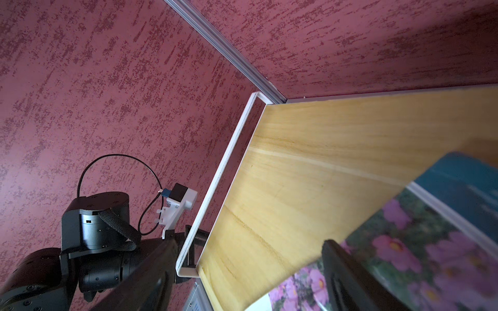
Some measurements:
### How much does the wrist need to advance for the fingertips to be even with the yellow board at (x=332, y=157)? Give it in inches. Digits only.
1.9

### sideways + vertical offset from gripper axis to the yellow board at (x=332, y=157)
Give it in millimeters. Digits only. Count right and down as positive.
(61, -29)

